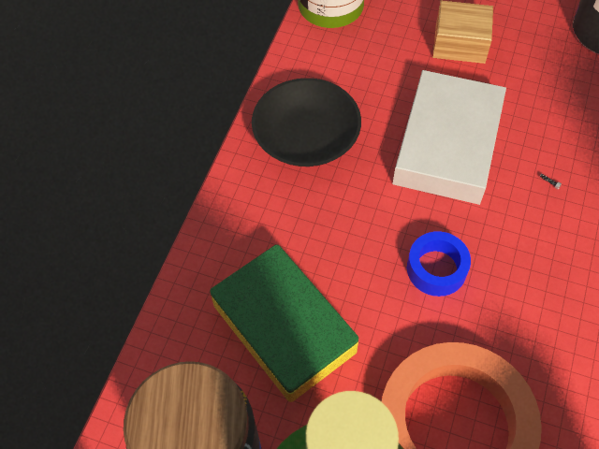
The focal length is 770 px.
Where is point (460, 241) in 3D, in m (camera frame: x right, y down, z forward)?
(0.126, 0.014, 0.605)

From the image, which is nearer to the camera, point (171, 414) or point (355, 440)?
point (355, 440)

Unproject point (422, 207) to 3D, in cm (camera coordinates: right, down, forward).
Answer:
(10.2, -1.4, 64.3)

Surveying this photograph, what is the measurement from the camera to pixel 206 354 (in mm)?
582

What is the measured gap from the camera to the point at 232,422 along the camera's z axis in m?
0.41

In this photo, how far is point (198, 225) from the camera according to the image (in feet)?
2.09

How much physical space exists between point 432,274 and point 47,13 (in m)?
1.65

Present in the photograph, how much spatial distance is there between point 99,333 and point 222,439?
1187 mm

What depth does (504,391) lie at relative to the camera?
542 millimetres

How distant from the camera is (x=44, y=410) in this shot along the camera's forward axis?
4.776ft

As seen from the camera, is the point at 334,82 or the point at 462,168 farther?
the point at 334,82

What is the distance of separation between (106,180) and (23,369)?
1.471ft

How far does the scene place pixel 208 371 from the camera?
0.42 meters

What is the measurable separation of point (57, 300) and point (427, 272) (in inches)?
45.06

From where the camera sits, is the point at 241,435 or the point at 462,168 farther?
the point at 462,168

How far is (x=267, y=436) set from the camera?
0.55 m

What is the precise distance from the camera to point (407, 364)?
0.55m
